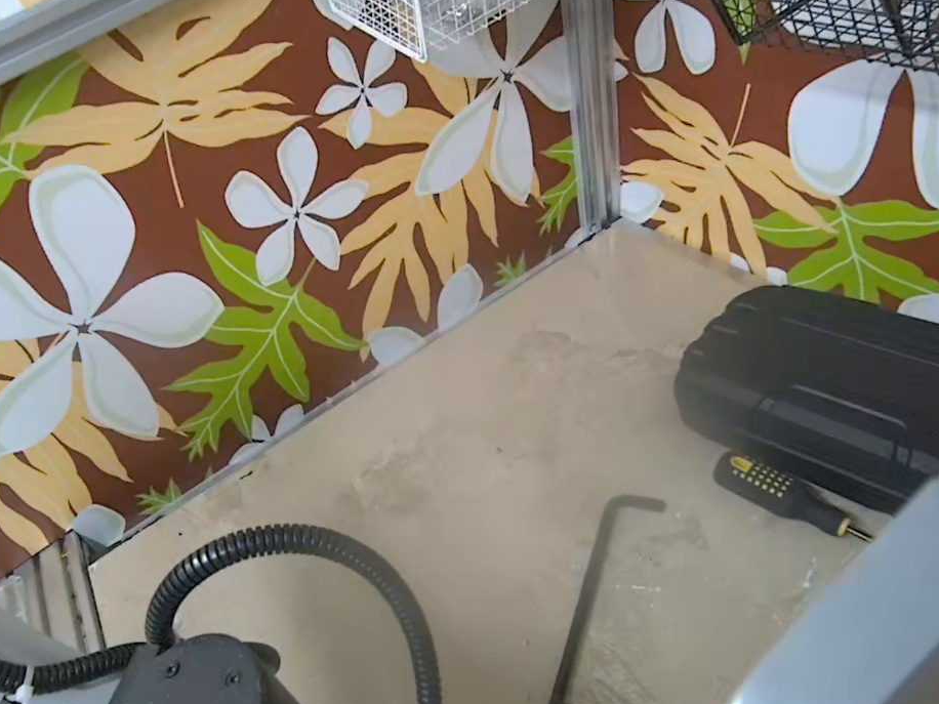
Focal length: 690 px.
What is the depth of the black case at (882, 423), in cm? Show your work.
Real size ~ 14.3 cm
Opposite edges: (863, 504), (909, 317)
Size in the image = sqrt((909 - 863)**2 + (504 - 317)**2) = 193 px
Distance = focal length * real size / size in the image = 690 * 14.3 / 193 = 51.1 cm
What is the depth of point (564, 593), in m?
0.536
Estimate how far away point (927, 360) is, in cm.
49.6
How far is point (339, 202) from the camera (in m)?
0.714
